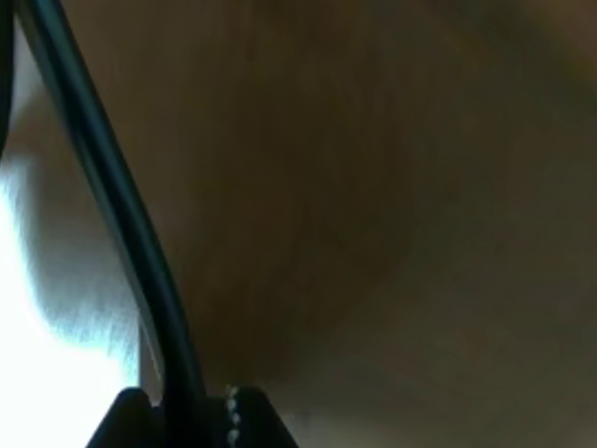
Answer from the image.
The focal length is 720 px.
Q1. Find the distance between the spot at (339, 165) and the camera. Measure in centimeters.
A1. 9.2 centimeters

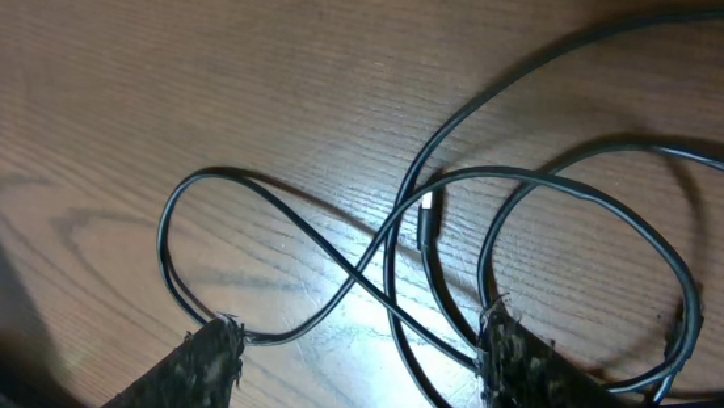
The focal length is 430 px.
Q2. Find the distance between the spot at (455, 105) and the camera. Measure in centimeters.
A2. 19.6 centimeters

